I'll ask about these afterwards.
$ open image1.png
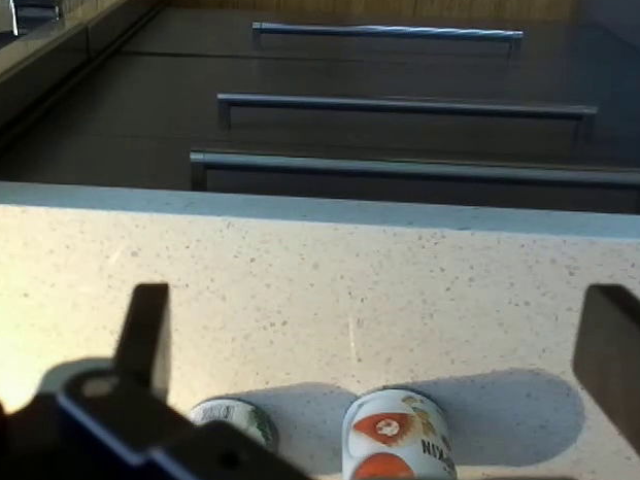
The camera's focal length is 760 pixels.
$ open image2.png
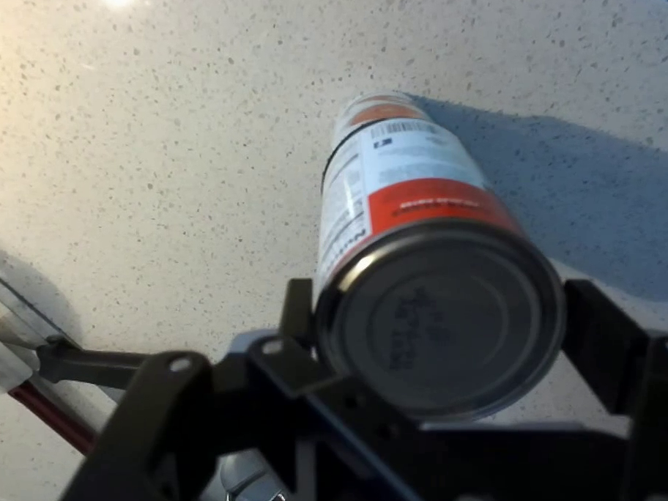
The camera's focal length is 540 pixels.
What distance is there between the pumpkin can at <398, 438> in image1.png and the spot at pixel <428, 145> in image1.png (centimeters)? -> 24.5
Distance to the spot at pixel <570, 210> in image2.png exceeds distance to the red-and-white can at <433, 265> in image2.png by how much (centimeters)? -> 24.3
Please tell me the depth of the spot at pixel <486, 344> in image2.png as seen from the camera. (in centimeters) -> 15.7
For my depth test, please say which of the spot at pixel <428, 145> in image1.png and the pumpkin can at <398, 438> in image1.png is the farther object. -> spot at pixel <428, 145> in image1.png
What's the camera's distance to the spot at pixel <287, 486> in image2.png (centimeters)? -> 10.9
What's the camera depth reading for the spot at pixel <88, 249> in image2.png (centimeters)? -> 41.0
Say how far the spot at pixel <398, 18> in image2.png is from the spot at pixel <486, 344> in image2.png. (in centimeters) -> 25.4
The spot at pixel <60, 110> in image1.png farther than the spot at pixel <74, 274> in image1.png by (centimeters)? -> 20.1
